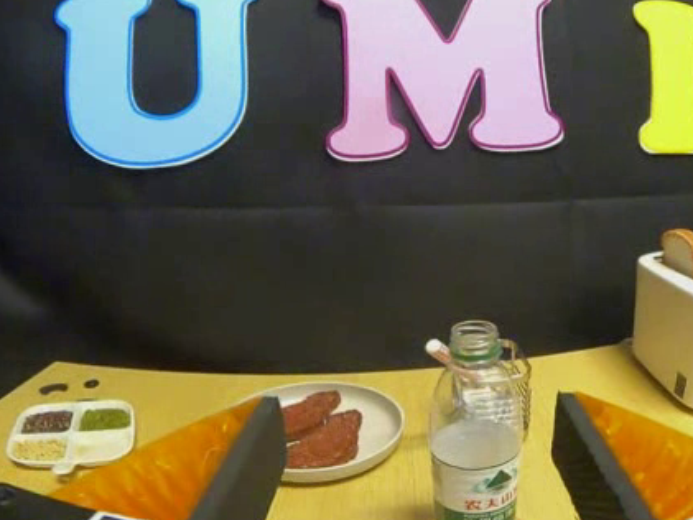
**Question:** distance camera the surface at (167, 320)
**Answer:** I'd say 73.3 centimeters.

**Question:** I'm wondering how far the small divided dish at (69, 433) is from the surface at (542, 27).
**Answer:** Roughly 87.2 centimeters.

**Question:** How much farther from the camera is the surface at (542, 27) than the small divided dish at (69, 433)?
**Answer:** The surface at (542, 27) is farther by 13.8 centimeters.

**Question:** Give the depth of the surface at (356, 336) relative to the camera.
**Answer:** Depth: 74.1 centimeters.

**Question:** Please determine how far apart the surface at (356, 336) and the surface at (214, 102) are.
**Answer:** Approximately 40.6 centimeters.

